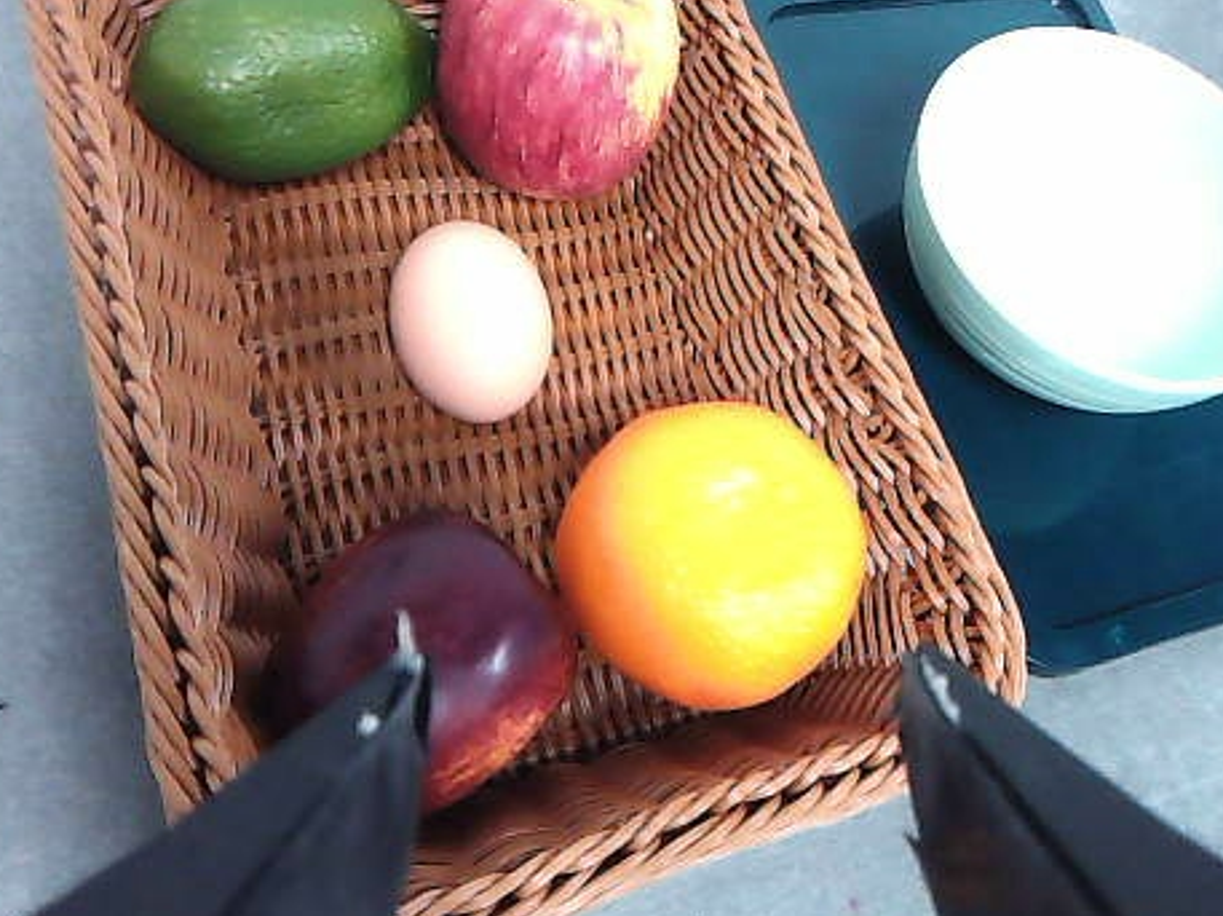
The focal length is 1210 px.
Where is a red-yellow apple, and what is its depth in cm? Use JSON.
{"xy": [563, 54], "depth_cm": 33.1}
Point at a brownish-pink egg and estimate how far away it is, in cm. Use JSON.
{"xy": [466, 314], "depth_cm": 32.0}
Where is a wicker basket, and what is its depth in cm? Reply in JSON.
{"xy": [135, 314], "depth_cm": 28.4}
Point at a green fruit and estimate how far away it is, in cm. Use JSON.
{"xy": [282, 65], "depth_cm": 32.7}
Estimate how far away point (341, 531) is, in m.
0.33
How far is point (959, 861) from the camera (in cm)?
10.6
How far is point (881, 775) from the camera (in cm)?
27.7
